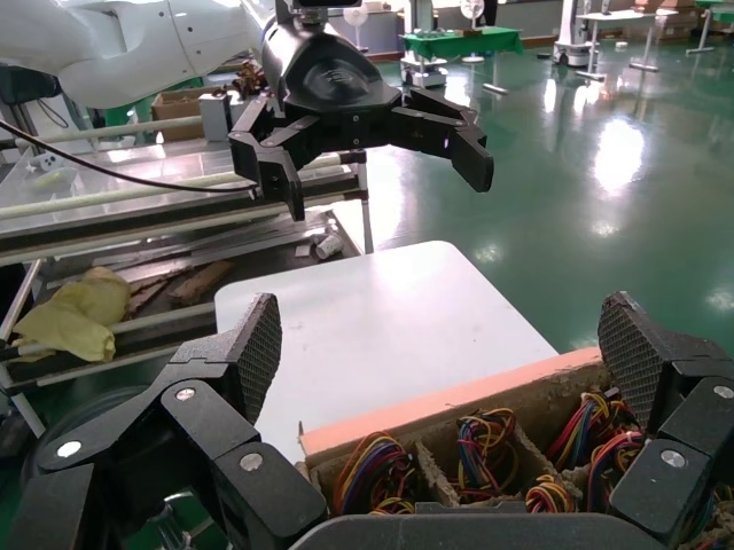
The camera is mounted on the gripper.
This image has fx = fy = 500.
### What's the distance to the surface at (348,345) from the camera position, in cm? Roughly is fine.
about 92 centimetres

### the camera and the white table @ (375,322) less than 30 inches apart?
no

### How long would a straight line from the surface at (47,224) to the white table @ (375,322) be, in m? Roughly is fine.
about 0.83 metres

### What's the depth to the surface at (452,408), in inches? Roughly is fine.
about 17 inches

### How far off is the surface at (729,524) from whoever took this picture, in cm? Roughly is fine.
about 34 centimetres

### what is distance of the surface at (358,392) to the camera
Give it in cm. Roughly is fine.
about 82 centimetres

